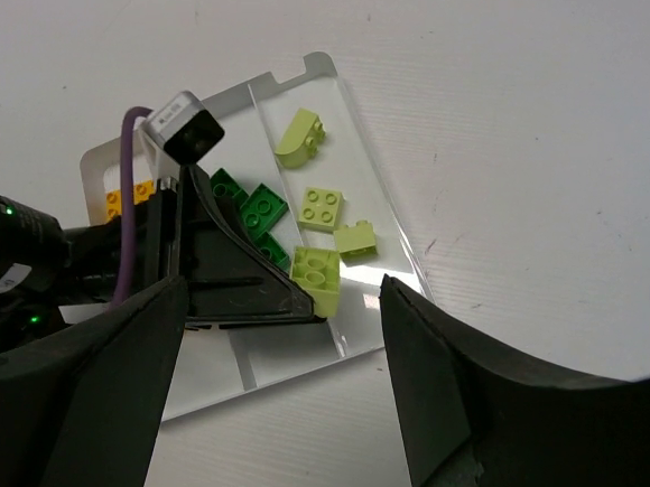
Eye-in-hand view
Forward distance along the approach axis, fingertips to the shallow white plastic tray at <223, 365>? 7.1 centimetres
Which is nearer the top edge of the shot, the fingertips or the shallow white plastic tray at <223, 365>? the fingertips
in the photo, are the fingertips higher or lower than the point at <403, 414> higher
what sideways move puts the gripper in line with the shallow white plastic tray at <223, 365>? left: 6.1 centimetres
